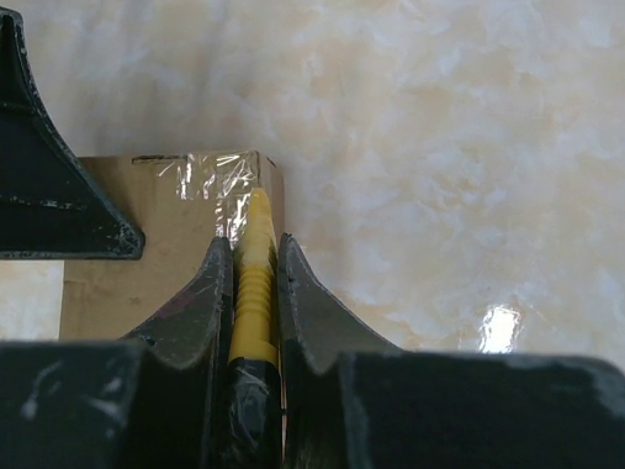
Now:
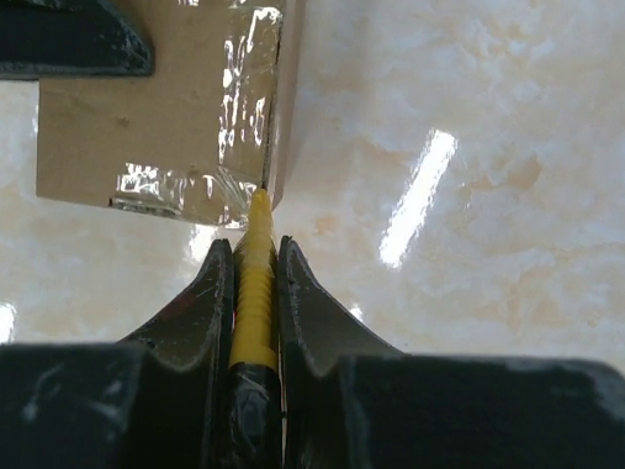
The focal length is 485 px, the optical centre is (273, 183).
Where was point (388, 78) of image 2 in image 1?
[358, 236]
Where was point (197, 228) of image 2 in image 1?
hidden
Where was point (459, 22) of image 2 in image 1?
[413, 182]
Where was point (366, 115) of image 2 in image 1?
[342, 271]
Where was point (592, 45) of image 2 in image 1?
[540, 189]
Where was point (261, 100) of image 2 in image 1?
hidden
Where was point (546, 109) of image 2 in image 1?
[514, 251]
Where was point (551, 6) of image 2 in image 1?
[493, 160]
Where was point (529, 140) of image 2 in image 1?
[505, 282]
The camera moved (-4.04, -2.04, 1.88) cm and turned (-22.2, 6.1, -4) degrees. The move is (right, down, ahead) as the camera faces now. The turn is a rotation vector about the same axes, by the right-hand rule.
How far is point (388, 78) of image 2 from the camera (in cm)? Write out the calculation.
In image 1: (358, 236)
Lens distortion: small
Corrected for the turn = (358, 236) rotated by (22.2, -6.1, 4) degrees = (310, 49)
Disparity in x = 310 − 388 = -78 px
Pixels from centre = 310 − 273 = 37 px
Depth = (focal length × move right − pixels from centre × move ahead) ÷ disparity = (485 × (-4.04) − 37 × 1.88) ÷ (-78) = (-1959.4 − 69.56) ÷ (-78) = -2028.96 ÷ (-78) = 26.0 cm
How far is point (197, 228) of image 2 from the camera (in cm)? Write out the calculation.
In image 1: hidden, so can't triangulate
Depth ≈ 28.2 cm
